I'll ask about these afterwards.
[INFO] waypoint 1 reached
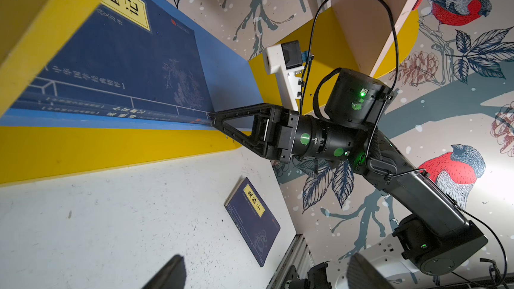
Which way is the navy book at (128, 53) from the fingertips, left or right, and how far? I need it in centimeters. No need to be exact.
left: 12 cm

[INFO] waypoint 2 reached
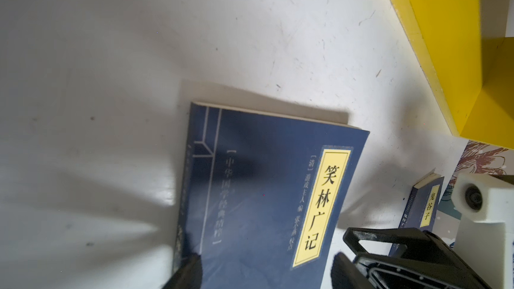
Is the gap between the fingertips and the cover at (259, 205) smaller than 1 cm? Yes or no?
no

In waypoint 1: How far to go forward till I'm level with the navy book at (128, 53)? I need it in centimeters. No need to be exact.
about 13 cm

